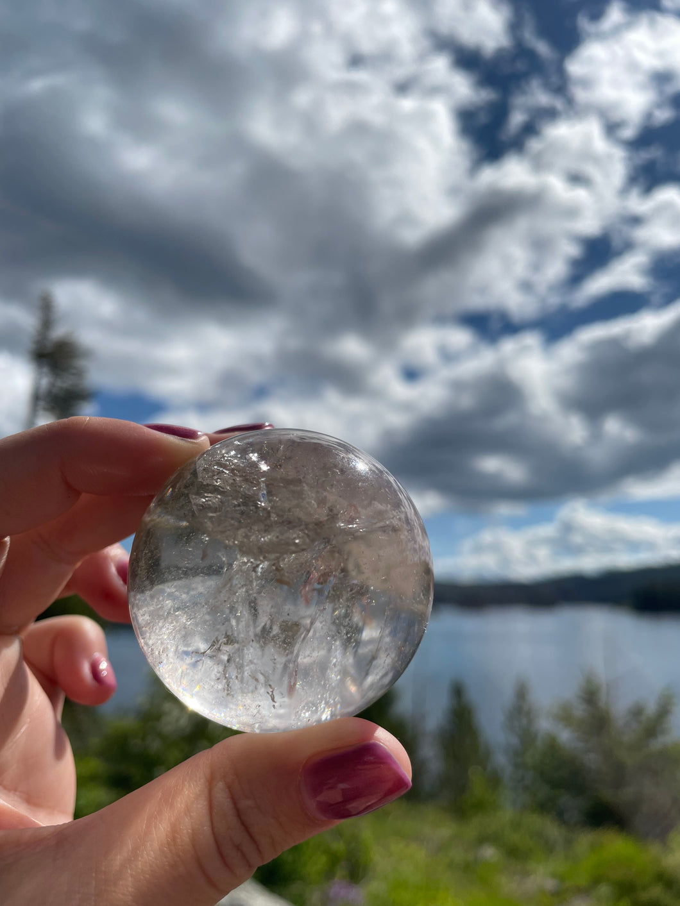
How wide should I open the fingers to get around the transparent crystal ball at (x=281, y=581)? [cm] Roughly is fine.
5 cm
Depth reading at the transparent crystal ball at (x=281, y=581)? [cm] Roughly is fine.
12 cm
